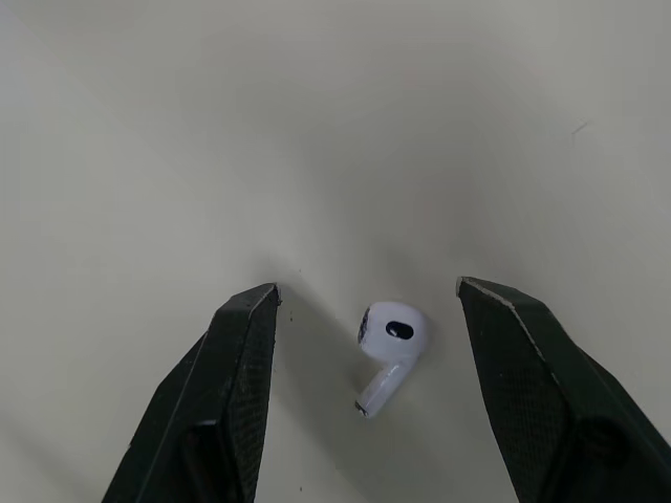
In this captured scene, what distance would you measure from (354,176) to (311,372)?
0.169ft

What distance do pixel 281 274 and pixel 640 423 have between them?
0.077 meters

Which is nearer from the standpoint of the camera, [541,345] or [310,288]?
[541,345]

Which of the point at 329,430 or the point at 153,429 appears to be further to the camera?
the point at 329,430

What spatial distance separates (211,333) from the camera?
0.236 ft

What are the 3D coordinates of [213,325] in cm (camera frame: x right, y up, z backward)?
(-2.2, -1.3, -7.4)

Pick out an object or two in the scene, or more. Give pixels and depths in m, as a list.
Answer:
- loose earbud (388, 342): 0.101 m

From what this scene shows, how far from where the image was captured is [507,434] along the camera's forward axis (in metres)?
0.076

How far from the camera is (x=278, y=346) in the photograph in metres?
0.106

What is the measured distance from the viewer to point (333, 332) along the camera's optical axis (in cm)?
10.6

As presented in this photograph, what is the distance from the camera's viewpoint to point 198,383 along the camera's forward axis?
0.064 m

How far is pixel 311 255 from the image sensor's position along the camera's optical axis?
0.343ft

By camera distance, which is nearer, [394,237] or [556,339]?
[556,339]

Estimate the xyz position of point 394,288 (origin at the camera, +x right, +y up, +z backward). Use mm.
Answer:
(15, -9, -104)

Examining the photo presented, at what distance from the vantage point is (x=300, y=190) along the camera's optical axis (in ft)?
0.338

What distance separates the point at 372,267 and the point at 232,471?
0.057m

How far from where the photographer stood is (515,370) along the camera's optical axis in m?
0.072
